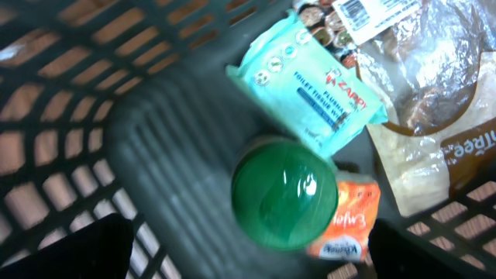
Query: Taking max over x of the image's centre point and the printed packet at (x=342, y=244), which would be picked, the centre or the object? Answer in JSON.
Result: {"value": "the object"}
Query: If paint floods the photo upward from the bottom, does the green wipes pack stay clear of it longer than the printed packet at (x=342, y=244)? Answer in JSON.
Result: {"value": "yes"}
